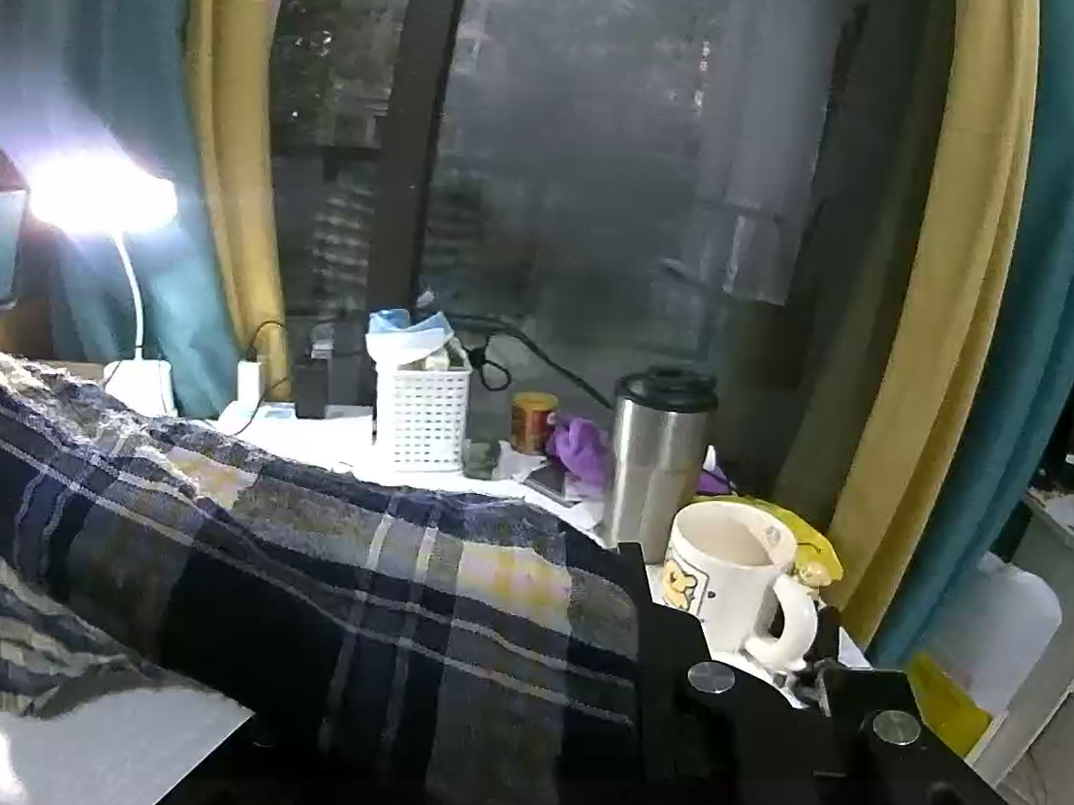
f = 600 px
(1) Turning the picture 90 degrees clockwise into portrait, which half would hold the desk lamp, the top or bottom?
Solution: top
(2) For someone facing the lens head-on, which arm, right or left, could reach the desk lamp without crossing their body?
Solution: right
